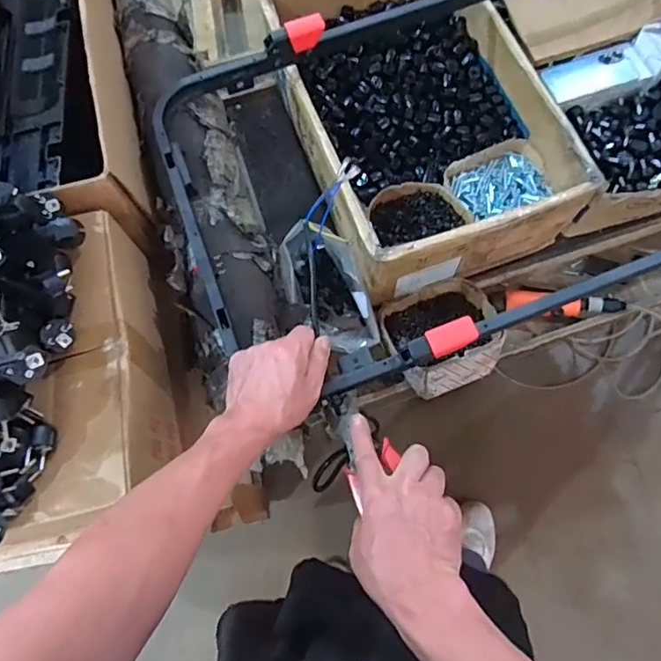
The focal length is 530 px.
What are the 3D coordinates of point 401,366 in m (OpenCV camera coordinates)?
(0.080, 0.039, 0.593)

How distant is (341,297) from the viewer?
0.854m

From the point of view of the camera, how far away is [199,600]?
1376 mm

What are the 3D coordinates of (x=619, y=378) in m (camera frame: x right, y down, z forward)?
(0.798, 0.131, 1.470)

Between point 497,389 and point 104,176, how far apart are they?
1204 mm

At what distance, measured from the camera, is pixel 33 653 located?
34.5 cm

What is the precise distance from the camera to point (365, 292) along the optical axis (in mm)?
780

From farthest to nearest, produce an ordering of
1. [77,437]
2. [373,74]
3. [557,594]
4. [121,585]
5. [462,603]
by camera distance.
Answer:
[557,594], [373,74], [77,437], [462,603], [121,585]

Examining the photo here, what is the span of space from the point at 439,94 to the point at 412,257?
37.5 centimetres

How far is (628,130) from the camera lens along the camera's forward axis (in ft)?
2.912

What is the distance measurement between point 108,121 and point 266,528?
108.1 centimetres

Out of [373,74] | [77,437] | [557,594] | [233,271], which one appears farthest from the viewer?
[557,594]

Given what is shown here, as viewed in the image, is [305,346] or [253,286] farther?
[253,286]

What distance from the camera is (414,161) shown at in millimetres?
883

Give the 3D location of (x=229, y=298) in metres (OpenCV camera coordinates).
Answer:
(-0.127, -0.041, 0.658)

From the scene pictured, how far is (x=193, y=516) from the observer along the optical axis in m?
0.450

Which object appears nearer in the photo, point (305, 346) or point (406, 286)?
point (305, 346)

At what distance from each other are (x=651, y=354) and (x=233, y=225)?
132.2cm

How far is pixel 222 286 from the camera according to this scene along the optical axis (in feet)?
2.163

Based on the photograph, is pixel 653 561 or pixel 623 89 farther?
pixel 653 561

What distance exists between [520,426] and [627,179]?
793mm

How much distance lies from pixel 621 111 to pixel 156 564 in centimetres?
98.3

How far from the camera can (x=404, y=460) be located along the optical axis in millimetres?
528
